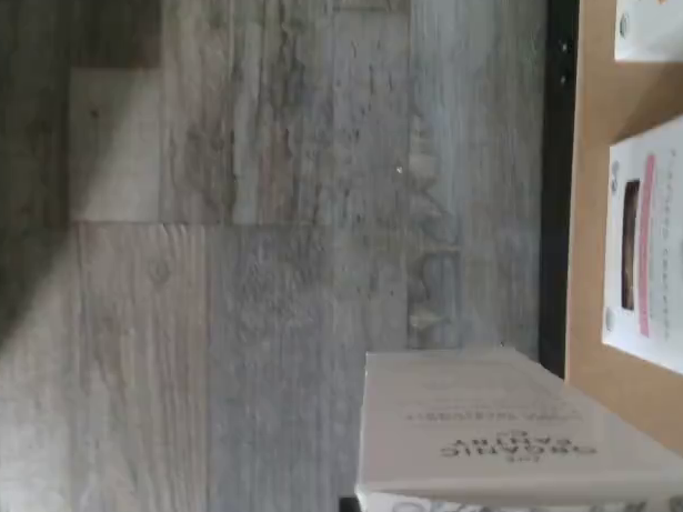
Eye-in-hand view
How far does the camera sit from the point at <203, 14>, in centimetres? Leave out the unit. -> 47.5
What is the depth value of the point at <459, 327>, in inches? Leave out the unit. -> 18.9
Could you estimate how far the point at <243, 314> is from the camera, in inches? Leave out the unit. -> 18.9
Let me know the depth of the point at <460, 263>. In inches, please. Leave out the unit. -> 18.9
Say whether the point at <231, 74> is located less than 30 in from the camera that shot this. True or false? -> true
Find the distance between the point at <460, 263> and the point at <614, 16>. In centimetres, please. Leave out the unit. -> 18.5
